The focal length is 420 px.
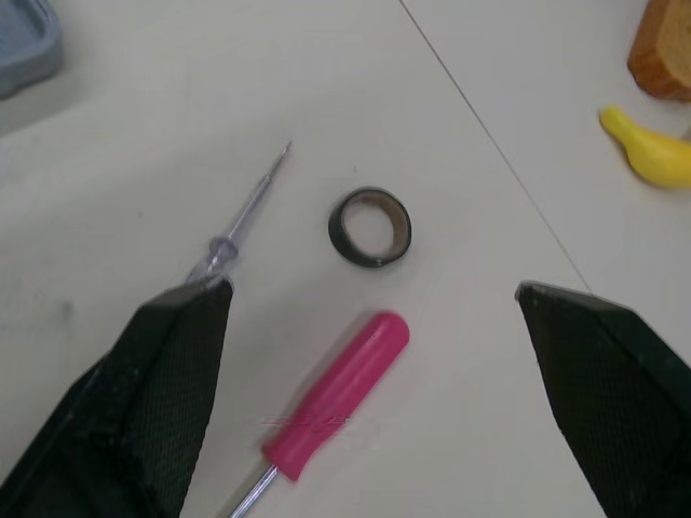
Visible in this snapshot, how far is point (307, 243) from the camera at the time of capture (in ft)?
0.690

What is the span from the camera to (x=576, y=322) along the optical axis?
3.05 inches

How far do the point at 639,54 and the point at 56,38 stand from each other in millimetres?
440

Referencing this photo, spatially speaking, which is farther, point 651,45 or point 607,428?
point 651,45

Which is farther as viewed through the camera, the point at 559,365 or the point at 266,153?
the point at 266,153

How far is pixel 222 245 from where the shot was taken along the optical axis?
0.190 metres

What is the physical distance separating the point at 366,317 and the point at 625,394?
0.508 ft

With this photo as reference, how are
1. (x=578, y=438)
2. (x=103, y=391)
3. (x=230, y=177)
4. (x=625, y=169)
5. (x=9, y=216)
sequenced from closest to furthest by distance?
(x=103, y=391)
(x=578, y=438)
(x=9, y=216)
(x=230, y=177)
(x=625, y=169)

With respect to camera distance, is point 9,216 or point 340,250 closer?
point 9,216

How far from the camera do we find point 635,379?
0.208ft

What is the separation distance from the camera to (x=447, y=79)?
0.276 metres

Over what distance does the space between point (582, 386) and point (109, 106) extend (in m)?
0.200

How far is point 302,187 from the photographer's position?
0.215 metres

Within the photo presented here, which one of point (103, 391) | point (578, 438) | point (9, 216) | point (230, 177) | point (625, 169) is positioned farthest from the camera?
point (625, 169)

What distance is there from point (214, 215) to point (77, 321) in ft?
0.229

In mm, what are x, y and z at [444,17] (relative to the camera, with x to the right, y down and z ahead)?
(66, -168, 285)

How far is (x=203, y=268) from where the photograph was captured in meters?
0.186

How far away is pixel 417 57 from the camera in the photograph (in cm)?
26.8

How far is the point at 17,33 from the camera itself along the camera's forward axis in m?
0.159

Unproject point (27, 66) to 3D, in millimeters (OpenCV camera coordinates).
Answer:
(-119, -73, 154)

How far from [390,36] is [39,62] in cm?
18.9

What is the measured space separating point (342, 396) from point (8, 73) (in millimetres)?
179

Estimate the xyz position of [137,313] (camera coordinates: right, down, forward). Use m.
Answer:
(-0.035, 0.009, 0.070)
